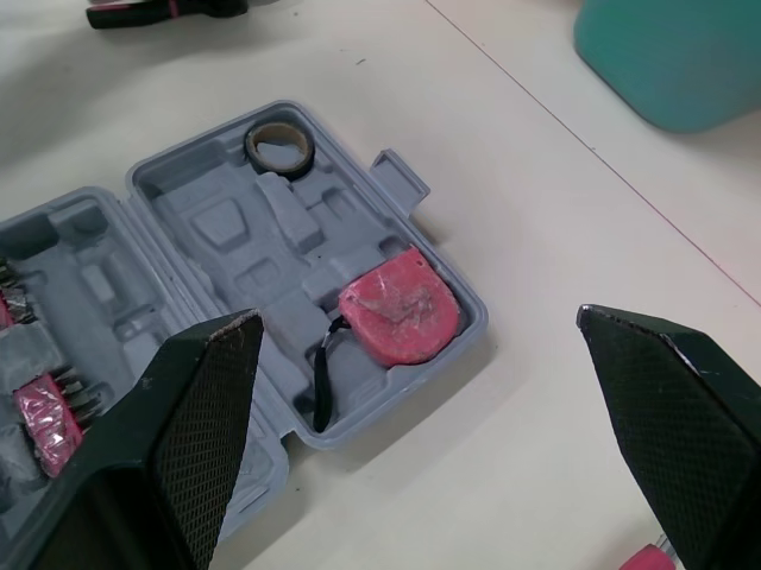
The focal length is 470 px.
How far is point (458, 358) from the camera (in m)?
0.26
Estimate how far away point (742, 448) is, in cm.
5.9
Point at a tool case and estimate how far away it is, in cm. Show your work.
Location: (117, 273)
Opposite edges: (94, 395), (400, 159)
Size in pixels = sqrt((400 - 94)^2 + (395 - 159)^2) = 386 px
Real size: about 21.0 cm
Depth = focal length * real size / size in pixels = 470 * 21.0 / 386 = 25.6 cm
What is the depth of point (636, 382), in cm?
8.0
